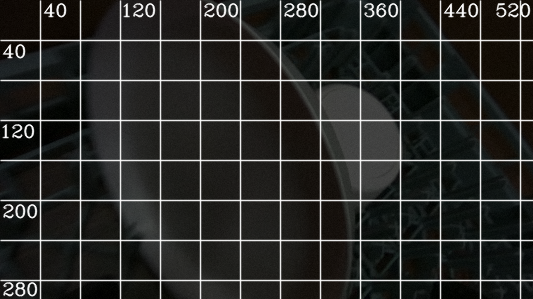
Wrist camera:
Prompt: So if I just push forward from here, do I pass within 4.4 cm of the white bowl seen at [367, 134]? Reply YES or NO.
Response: NO

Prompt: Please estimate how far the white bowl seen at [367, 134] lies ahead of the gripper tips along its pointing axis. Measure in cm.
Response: Still 18.5 cm.

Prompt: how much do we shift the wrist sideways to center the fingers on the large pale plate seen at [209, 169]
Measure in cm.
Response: 3.7 cm to the left.

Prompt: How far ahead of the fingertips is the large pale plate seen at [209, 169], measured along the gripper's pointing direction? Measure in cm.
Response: Roughly 9.5 cm.

